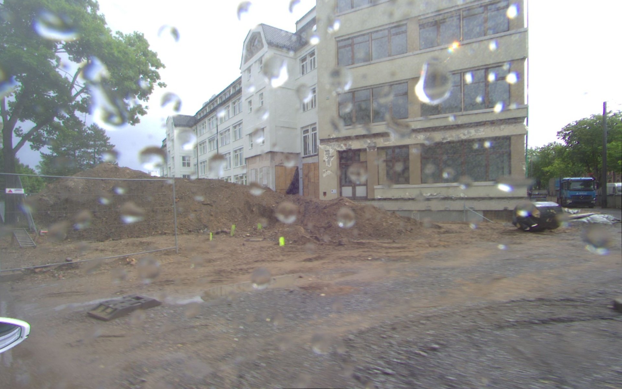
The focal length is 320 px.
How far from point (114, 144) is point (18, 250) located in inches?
2672

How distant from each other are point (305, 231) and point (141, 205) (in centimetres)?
714

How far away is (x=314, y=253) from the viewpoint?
8314mm

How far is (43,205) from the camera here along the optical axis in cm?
1651

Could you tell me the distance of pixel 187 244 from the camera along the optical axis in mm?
9776

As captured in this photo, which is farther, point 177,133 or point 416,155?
point 177,133

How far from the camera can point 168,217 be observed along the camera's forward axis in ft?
41.4

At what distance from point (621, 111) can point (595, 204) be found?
20.7 metres

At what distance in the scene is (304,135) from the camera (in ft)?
117

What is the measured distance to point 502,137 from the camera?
1903 centimetres

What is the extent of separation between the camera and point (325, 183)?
79.1ft

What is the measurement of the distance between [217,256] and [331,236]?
462 cm

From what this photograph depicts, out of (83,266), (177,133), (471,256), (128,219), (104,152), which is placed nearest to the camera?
(83,266)

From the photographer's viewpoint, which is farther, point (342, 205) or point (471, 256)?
point (342, 205)

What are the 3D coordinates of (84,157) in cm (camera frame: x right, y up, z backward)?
(-4442, 814, -6213)

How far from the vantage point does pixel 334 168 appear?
77.8 ft

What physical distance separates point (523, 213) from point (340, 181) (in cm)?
1283

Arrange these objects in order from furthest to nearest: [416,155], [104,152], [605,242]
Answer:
[104,152] → [416,155] → [605,242]

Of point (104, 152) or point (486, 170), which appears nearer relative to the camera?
point (486, 170)

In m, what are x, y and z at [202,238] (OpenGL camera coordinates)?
(-3.79, -1.26, -11.11)

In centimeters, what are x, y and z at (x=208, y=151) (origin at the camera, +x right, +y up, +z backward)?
(-2080, 948, -6408)

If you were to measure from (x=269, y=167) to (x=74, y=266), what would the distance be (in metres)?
28.9

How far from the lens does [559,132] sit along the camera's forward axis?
47106mm
